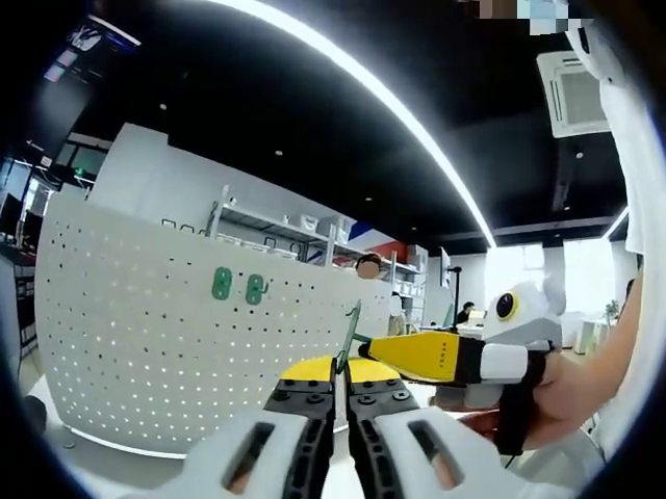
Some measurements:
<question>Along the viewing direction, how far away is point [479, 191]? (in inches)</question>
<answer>115.0 inches</answer>
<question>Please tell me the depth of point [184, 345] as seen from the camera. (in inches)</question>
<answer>8.8 inches</answer>
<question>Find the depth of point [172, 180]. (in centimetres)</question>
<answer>205.9 centimetres</answer>
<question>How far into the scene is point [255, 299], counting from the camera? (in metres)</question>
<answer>0.303 metres</answer>
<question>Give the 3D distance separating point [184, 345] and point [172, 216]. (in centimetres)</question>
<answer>261.3 centimetres</answer>
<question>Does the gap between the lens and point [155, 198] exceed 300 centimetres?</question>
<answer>no</answer>
